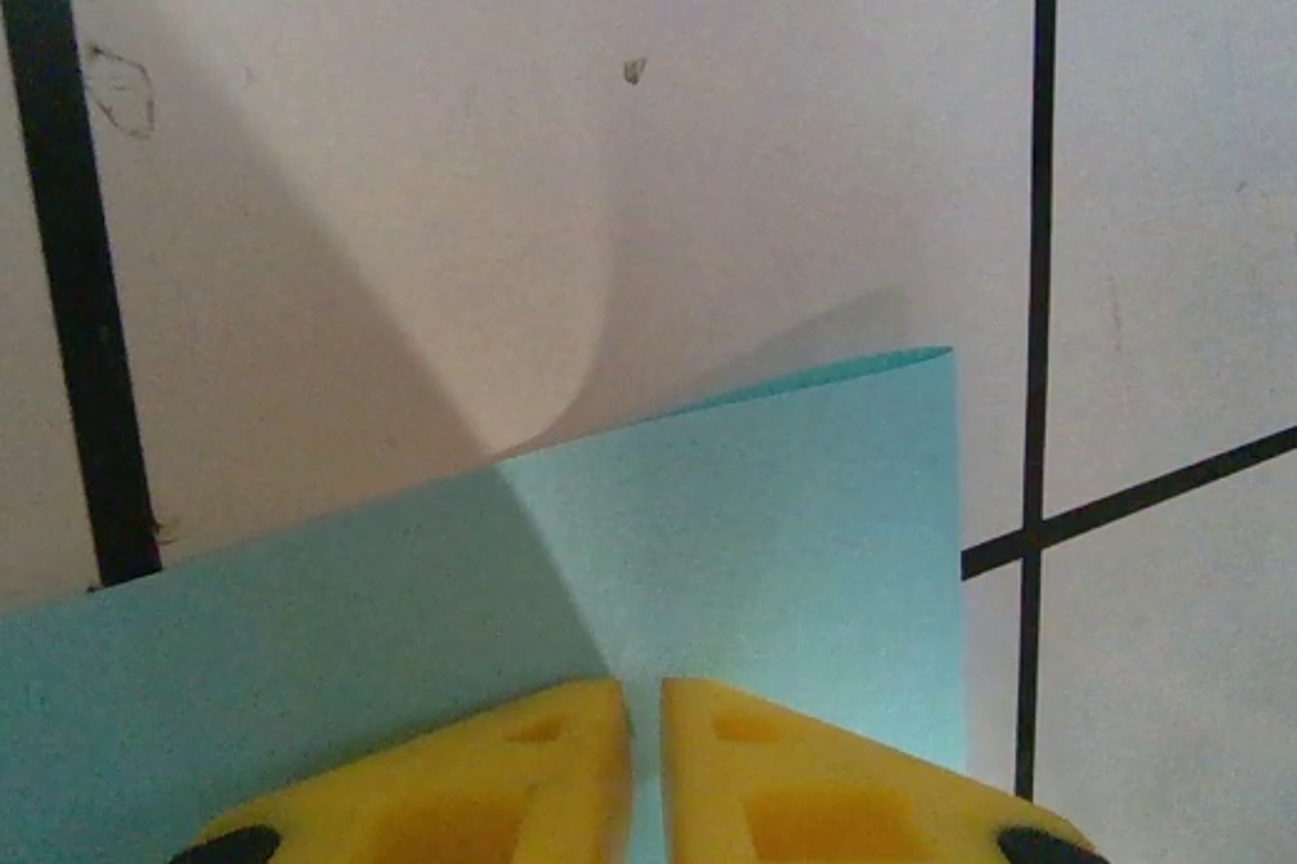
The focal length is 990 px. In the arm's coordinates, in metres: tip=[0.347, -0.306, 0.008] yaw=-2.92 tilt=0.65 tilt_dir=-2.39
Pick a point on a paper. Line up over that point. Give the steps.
Paper: pixel (758, 539)
Going straight down, the gripper lands at: (632, 723)
Error right in the picture ≈ 0.014 m
Error up in the picture ≈ 0.016 m
Picture right, in the arm's axes = (cos(yaw), sin(yaw)) = (cos(-2.92), sin(-2.92)) = (-0.976, -0.220)
Picture up, in the arm's axes = (-sin(yaw), cos(yaw)) = (0.220, -0.976)
Move = error right × picture right + error up × picture up = 0.014 × (-0.976, -0.220) + 0.016 × (0.220, -0.976) = (-0.010, -0.019) m
Goal = tip + move = (0.347, -0.306) + (-0.010, -0.019) = (0.337, -0.325) m
Distance to move = √((-0.010)² + (-0.019)²) = 0.021 m
Lined up before the move (within 0.02 m)? 0.021 ≥ 0.02, so no
